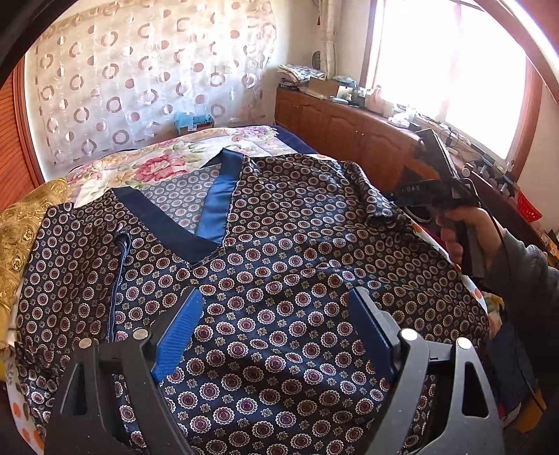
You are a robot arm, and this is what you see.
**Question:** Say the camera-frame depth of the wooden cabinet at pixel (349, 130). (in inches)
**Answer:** 53.8 inches

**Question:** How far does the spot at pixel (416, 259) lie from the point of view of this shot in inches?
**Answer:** 9.8 inches

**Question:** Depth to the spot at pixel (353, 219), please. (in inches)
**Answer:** 11.9 inches

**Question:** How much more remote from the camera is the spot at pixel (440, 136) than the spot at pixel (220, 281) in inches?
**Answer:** 32.9 inches

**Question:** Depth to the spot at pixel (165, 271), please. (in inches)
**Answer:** 8.3 inches

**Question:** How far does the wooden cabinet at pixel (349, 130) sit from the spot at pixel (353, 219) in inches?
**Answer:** 53.7 inches

